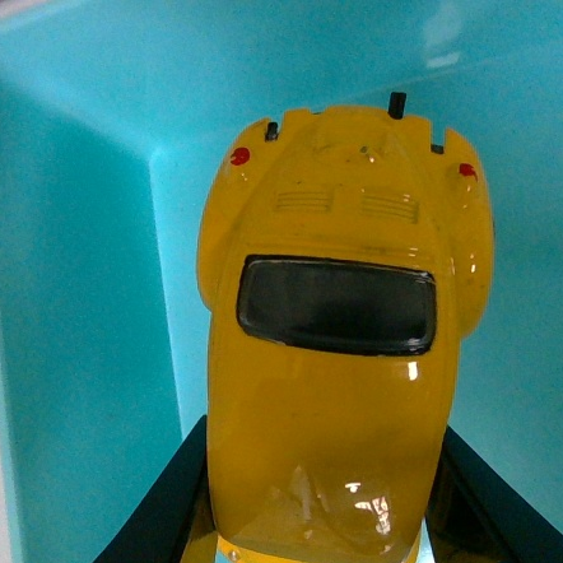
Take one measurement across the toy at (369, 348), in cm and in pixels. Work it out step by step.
Actual size ≈ 3.6 cm
Endpoints: (209, 331), (458, 358)
Size in pixels = √((458 − 209)² + (358 − 331)²) = 250 px
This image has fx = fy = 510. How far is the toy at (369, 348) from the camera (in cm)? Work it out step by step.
Distance = focal length × actual size / size in pixels = 510 × 3.6 / 250 = 7.3 cm
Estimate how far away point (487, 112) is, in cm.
20.7
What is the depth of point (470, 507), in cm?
7.4
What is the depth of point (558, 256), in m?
0.199
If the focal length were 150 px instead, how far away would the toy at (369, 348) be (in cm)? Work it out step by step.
Distance = focal length × actual size / size in pixels = 150 × 3.6 / 250 = 2.2 cm
